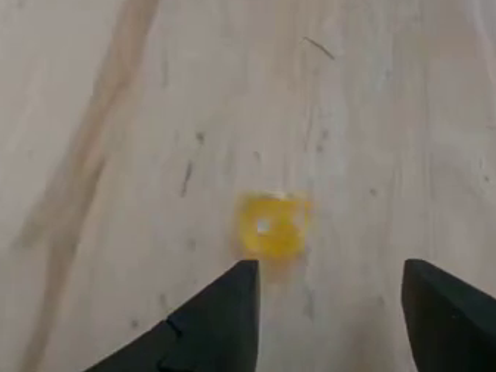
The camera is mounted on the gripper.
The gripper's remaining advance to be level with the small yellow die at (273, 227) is 2.0 centimeters.
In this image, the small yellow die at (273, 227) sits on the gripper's left.
